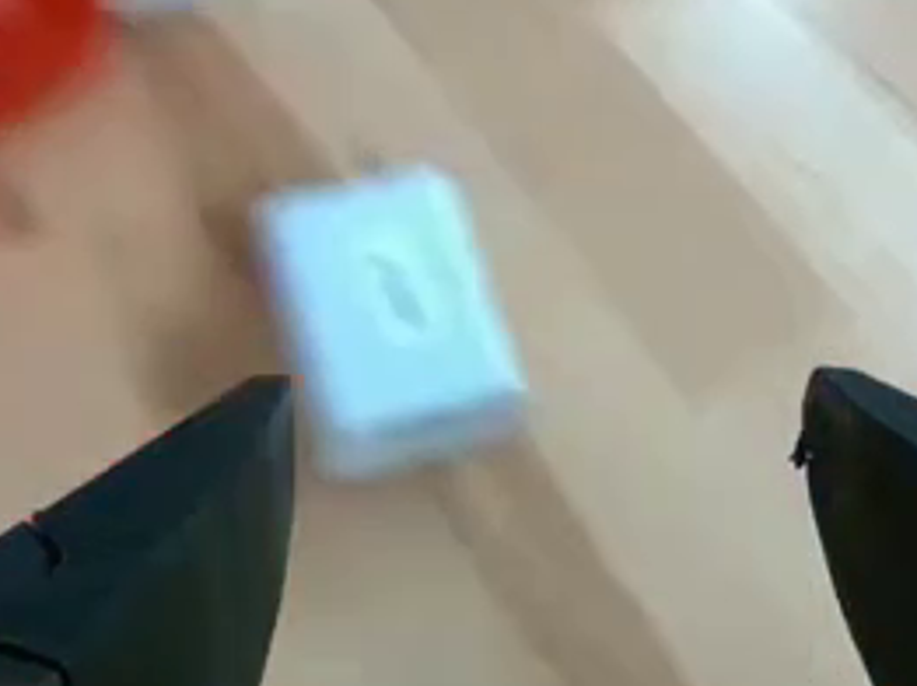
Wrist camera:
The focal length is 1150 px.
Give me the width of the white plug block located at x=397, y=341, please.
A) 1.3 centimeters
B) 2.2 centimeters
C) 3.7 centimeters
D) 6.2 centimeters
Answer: C
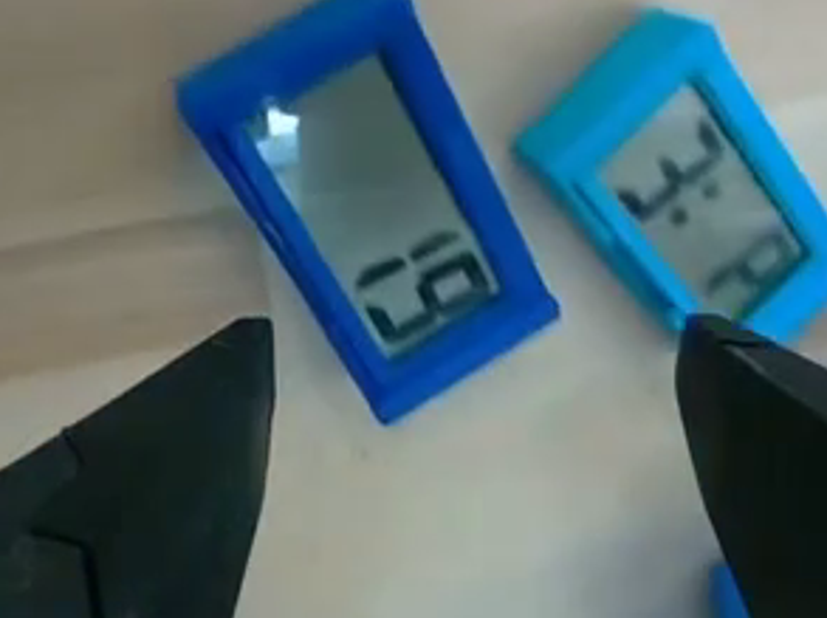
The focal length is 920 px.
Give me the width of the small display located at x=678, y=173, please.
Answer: 2.1 centimeters
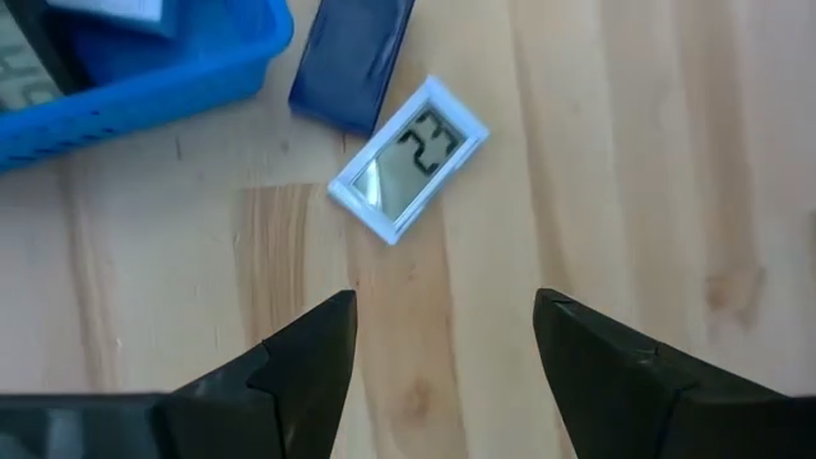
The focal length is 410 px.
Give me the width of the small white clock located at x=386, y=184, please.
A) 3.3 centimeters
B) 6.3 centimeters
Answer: A
